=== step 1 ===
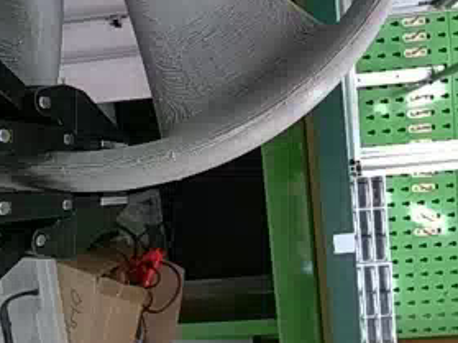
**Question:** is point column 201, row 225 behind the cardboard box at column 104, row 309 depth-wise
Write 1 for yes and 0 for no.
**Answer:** 1

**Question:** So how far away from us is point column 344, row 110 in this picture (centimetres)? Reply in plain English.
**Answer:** Roughly 32.1 centimeters from the viewpoint.

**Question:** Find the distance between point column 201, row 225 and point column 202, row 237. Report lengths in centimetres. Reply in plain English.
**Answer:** 4.4 centimeters or so.

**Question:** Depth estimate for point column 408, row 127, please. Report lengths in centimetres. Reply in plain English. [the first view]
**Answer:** About 112.0 centimeters.

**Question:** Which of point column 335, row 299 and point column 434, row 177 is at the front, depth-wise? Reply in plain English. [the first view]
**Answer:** Point column 335, row 299 is in front.

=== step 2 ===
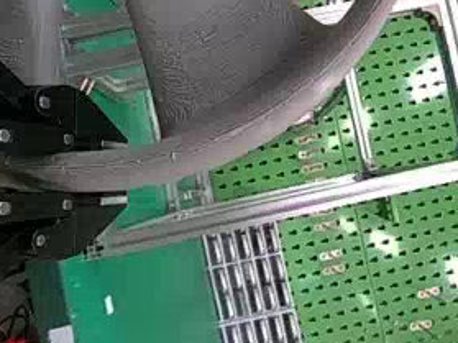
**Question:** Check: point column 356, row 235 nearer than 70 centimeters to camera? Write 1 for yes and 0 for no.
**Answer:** 0

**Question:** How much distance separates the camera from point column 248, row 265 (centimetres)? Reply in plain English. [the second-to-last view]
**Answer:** Around 132.5 centimeters.

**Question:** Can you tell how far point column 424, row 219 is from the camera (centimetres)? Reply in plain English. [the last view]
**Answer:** 114.6 centimeters or so.

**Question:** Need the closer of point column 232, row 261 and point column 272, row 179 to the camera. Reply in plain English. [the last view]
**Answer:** Looks like point column 232, row 261.

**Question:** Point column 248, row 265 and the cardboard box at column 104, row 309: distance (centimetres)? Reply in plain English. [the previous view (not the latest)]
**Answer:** I'd say 69.2 centimeters.

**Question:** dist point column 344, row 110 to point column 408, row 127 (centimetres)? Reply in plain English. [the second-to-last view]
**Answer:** Approximately 94.1 centimeters.

